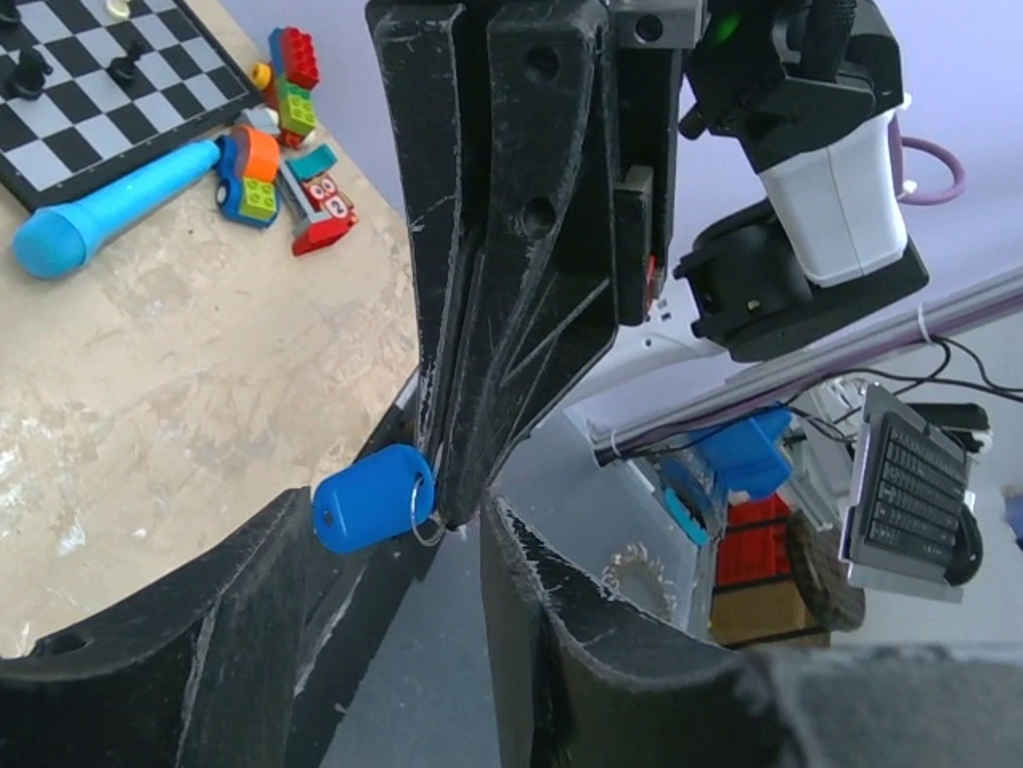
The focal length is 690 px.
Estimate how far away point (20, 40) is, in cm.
57.1
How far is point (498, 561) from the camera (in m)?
0.108
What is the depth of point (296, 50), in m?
0.756
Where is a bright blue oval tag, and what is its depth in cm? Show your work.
Position in the image: (371, 498)
Edges: (355, 464), (391, 536)
Size in pixels = sqrt((391 - 355)^2 + (536 - 464)^2) = 80 px
Actual size: about 2.1 cm
Distance from the camera = focal length * actual size / size in pixels = 690 * 2.1 / 80 = 18.1 cm
